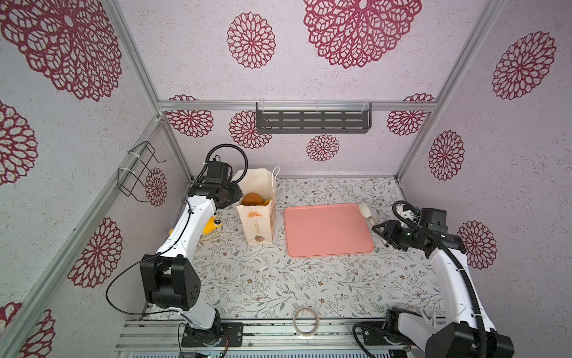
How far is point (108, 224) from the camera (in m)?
0.71
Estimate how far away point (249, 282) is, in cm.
87.8
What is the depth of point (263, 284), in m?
0.87
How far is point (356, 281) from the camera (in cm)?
88.0
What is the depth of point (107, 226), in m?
0.71
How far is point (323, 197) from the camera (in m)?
1.15
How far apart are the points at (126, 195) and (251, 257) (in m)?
0.51
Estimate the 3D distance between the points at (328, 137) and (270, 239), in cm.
57.0
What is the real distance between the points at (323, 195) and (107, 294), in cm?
94.3
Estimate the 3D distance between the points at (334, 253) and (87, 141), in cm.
92.8
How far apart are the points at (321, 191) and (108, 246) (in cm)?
92.0
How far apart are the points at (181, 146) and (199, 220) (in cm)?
73.8
